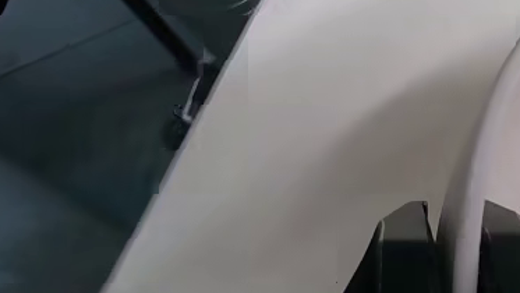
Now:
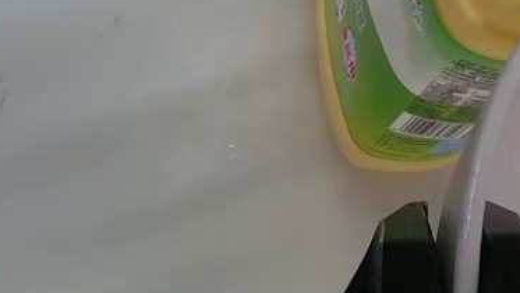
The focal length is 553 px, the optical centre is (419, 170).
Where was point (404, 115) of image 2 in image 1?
out of view
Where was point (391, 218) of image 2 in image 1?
on the gripper
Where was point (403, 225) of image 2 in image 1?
on the gripper
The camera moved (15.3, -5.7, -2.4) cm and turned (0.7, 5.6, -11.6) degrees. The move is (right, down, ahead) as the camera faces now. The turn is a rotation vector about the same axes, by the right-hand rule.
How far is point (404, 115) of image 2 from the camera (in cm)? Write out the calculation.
In image 1: out of view, so can't triangulate
Depth by eye ≈ 20.0 cm
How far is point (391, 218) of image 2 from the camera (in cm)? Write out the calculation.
In image 1: it moves with the camera, so can't triangulate
Depth by eye ≈ 8.2 cm
